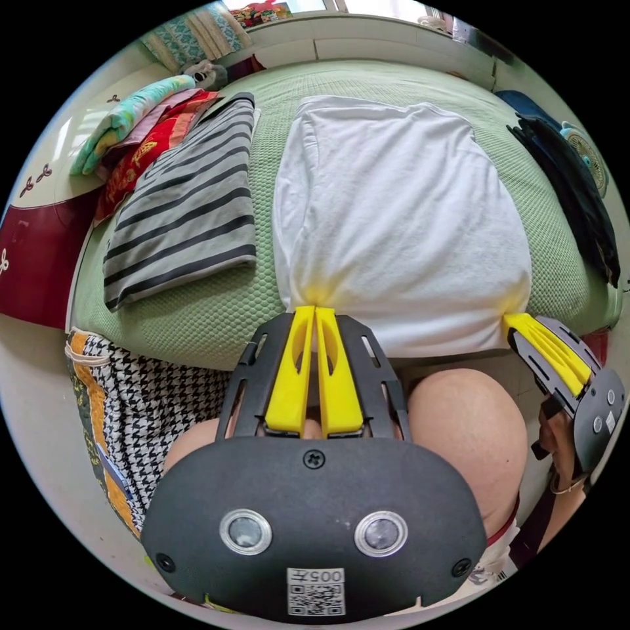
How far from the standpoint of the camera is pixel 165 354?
26.8 cm

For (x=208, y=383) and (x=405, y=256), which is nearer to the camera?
(x=405, y=256)

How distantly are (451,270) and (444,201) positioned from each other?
0.10m

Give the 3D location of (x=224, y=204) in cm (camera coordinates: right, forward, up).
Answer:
(-12.6, 20.3, 15.5)

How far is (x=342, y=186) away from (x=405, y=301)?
0.512ft

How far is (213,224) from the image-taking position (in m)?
0.21

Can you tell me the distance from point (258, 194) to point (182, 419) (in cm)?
64.0

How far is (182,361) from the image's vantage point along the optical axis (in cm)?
27.5

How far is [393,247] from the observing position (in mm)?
186

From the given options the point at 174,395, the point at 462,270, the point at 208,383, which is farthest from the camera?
the point at 208,383

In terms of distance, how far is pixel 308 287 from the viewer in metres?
0.19

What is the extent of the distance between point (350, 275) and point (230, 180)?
21.3cm

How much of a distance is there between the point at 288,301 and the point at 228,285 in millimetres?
90

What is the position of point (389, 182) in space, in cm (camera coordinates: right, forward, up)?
(9.4, 19.1, 17.8)

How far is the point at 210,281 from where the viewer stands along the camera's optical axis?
227 mm

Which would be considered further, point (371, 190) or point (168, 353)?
point (168, 353)

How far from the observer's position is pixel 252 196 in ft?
0.72

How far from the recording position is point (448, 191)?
0.592 ft

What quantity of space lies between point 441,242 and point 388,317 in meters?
0.11

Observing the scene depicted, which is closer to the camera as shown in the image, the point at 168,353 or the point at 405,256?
the point at 405,256

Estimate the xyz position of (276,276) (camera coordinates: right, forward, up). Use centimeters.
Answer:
(-4.7, 20.6, 4.9)

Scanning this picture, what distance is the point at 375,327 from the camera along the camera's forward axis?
19.2cm

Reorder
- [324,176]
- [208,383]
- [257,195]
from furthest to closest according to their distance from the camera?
[208,383]
[257,195]
[324,176]
